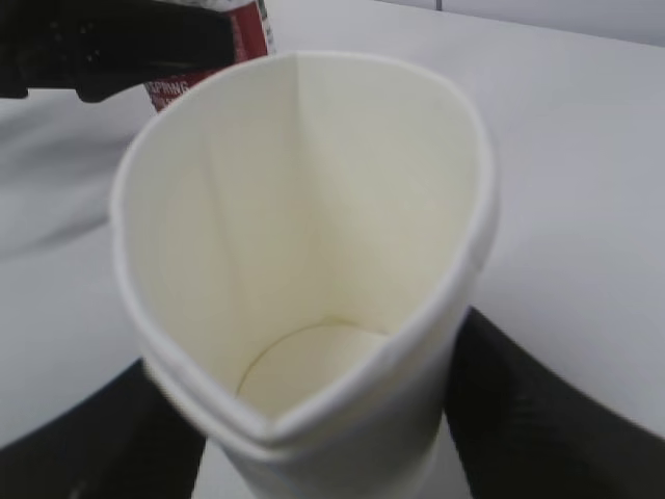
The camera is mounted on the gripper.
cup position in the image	(311, 260)
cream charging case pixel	Not found
